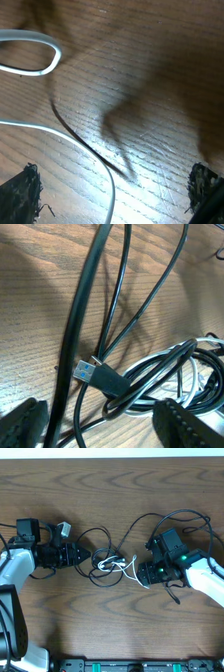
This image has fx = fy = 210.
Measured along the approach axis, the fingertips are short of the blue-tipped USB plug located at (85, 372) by 3.0 centimetres.
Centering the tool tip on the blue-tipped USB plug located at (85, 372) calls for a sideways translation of 0.8 centimetres to the left.
